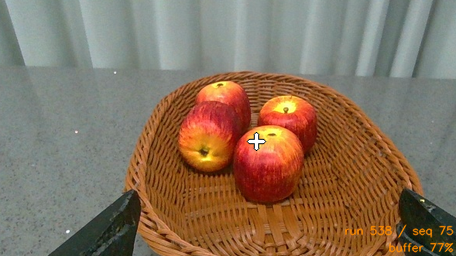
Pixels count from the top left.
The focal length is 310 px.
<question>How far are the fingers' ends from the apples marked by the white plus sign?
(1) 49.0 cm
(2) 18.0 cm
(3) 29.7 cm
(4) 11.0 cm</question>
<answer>2</answer>
